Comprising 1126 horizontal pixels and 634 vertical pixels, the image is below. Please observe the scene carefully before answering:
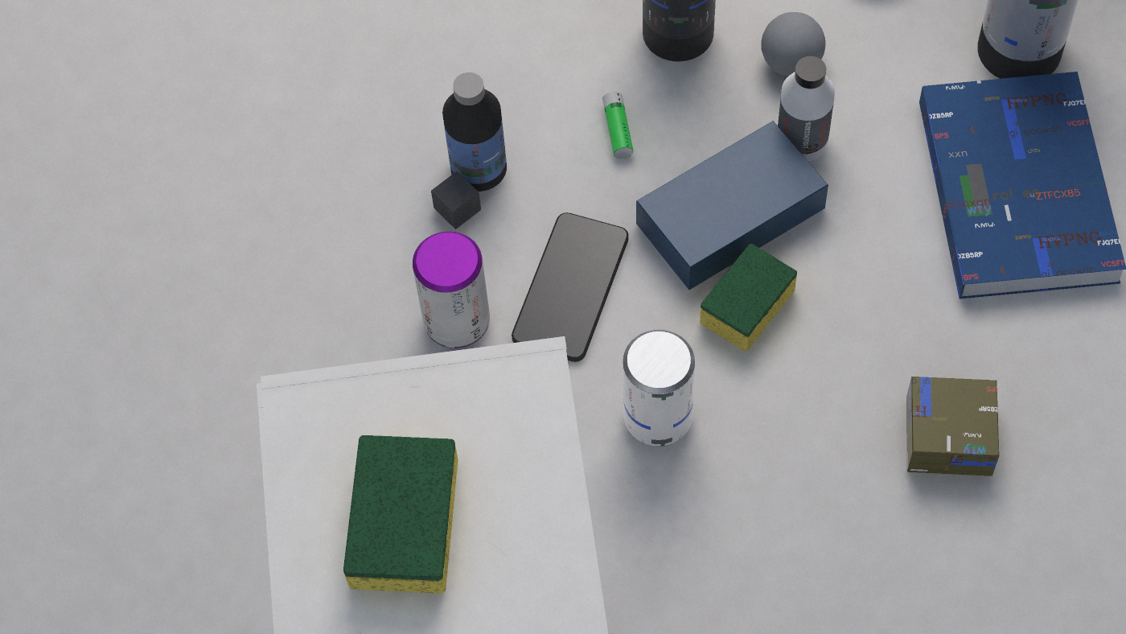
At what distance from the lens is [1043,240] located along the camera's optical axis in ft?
6.861

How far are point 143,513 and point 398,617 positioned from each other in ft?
2.112

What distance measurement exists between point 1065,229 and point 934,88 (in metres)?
0.205

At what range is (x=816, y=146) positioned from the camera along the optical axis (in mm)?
2157

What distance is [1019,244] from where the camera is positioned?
2.090 m

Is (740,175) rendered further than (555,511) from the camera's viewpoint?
Yes

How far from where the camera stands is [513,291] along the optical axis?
2.118 m

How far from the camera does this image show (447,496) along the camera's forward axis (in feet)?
4.753

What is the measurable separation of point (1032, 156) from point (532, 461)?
854mm

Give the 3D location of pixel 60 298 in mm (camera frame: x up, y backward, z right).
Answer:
(19, -2132, -504)

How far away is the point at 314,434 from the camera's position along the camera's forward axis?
1508 mm

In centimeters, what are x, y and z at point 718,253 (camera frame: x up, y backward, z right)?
(6.3, -208.4, 15.3)

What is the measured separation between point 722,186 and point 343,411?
70.5cm

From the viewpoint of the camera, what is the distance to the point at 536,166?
2187 mm

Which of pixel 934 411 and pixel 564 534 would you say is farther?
pixel 934 411

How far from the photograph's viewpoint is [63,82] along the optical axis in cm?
225.7

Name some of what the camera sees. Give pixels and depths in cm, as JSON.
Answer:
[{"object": "can", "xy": [451, 289], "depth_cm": 198.5}, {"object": "book", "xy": [1021, 185], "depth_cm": 212.2}]

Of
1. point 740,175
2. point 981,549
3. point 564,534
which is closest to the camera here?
point 564,534
